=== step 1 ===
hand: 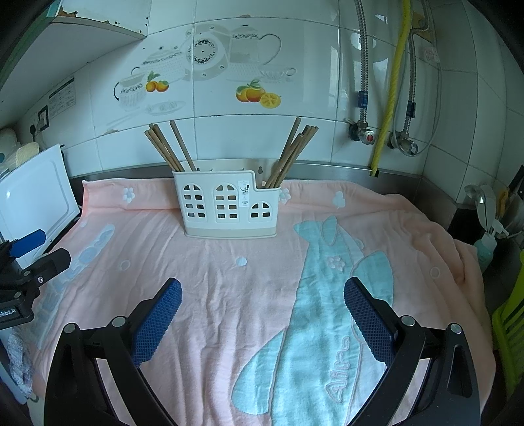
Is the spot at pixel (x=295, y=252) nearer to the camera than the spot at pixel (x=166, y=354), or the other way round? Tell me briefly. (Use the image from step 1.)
The spot at pixel (x=166, y=354), it seems.
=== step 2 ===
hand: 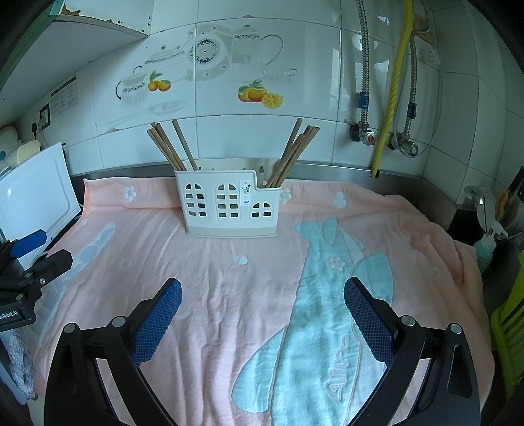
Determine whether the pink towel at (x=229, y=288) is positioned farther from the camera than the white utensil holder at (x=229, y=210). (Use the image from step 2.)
No
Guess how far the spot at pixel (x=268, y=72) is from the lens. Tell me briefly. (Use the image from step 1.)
About 34.9 cm from the camera.
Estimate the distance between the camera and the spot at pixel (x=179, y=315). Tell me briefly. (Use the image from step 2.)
Roughly 25.2 cm from the viewpoint.
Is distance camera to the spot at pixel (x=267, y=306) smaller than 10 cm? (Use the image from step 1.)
No
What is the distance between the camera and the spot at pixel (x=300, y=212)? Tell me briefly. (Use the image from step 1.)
That's 48.4 cm.
